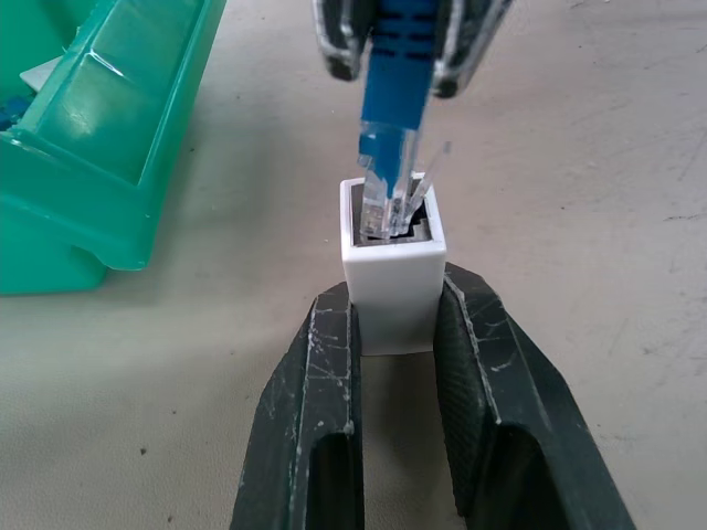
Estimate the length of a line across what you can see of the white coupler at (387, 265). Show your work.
Physical size ≈ 1.8 cm
Opposite edges: (344, 267), (444, 263)
Apparent size = √((444 - 344)² + (267 - 263)²) = 100 px
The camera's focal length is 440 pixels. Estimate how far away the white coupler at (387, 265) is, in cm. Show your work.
Distance from the camera = focal length · physical size / apparent size = 440 · 1.8 / 100 = 7.9 cm
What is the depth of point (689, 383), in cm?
8.5
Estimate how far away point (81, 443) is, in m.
0.089
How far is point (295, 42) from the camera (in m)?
0.172
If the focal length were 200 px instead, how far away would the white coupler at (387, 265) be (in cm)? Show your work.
Distance from the camera = focal length · physical size / apparent size = 200 · 1.8 / 100 = 3.6 cm
